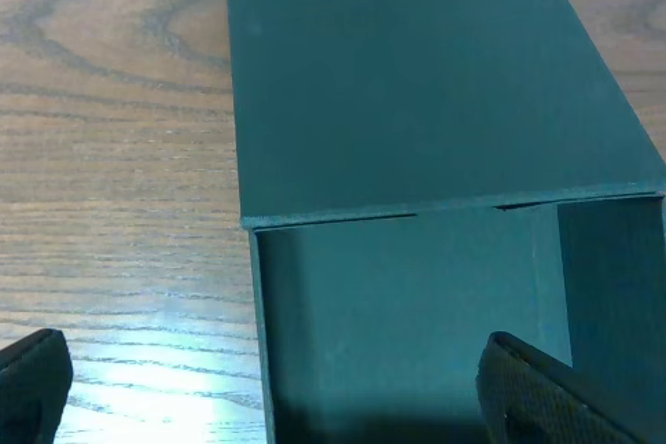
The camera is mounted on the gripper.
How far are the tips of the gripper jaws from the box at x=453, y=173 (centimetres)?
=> 14.8
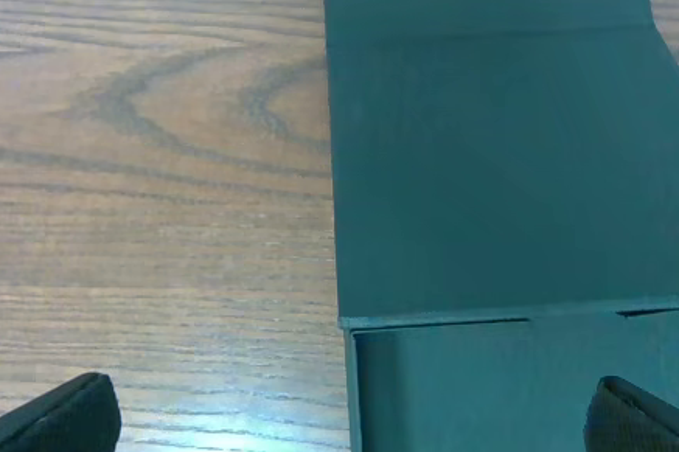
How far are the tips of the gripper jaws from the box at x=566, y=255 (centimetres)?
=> 16.0
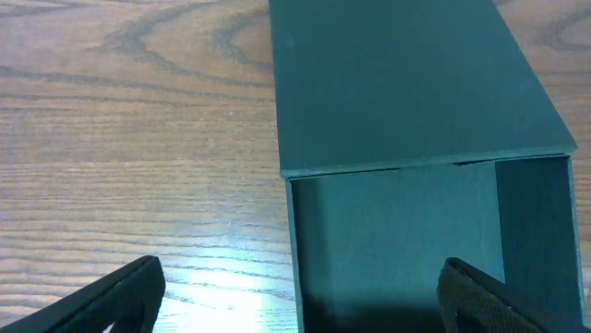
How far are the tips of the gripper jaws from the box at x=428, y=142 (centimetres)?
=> 14.8
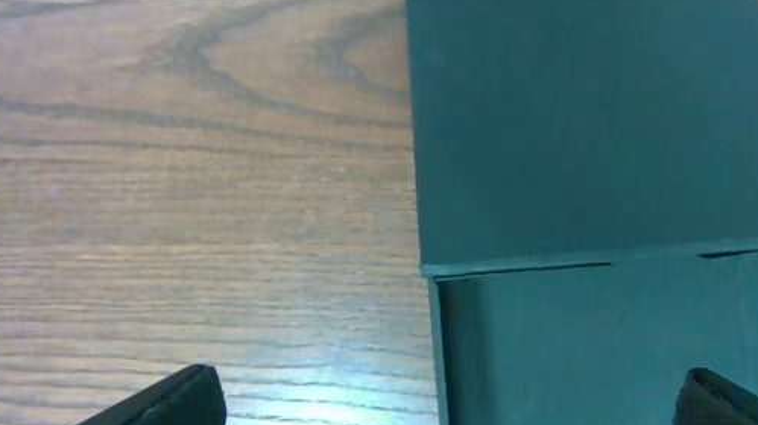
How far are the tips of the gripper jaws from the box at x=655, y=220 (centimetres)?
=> 15.0
